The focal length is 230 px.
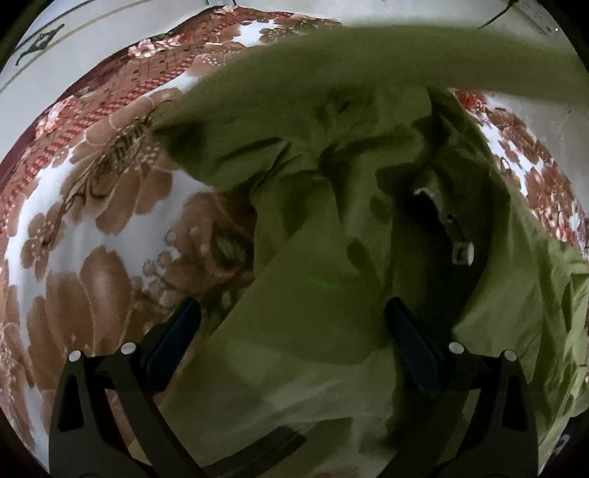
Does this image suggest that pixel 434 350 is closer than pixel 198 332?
Yes

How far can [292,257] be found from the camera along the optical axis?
4.10 inches

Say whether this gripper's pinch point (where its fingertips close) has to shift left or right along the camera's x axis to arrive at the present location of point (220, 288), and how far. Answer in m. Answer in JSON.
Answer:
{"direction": "left", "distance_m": 0.048}

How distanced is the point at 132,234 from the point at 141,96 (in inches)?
9.59

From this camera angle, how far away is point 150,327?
4.54 inches

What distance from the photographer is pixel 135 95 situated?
22.6cm

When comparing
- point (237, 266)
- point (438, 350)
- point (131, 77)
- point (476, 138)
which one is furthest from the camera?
point (131, 77)

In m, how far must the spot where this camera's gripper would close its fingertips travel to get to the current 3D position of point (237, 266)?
0.045

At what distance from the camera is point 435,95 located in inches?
7.85

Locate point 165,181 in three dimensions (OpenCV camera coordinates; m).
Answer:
(-0.110, -0.049, 0.167)

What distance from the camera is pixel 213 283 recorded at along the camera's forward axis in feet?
0.449

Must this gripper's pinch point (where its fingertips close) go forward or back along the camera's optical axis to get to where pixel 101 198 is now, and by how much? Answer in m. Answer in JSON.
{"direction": "forward", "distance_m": 0.022}

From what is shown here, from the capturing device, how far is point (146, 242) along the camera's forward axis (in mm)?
142

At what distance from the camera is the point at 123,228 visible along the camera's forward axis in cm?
14.3

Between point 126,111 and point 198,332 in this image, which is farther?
point 126,111

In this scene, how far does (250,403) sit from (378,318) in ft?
0.242

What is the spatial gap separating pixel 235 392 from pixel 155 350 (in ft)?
0.127

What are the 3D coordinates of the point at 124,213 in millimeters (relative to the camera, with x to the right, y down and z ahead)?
(-142, -21, 149)

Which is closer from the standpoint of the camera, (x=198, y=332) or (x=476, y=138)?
(x=198, y=332)

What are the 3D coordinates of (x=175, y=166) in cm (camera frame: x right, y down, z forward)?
(-10.7, -6.6, 17.6)

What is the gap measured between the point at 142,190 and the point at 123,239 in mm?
48

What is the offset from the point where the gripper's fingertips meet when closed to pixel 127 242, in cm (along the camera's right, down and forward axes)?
(-12.8, -3.4, 1.0)

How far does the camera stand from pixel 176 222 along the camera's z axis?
153 millimetres

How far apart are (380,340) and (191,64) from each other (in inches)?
17.93

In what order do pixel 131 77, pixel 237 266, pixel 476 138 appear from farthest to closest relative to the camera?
1. pixel 131 77
2. pixel 476 138
3. pixel 237 266

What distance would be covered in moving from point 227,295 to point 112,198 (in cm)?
14.3

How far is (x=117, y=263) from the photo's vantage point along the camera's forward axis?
129 millimetres
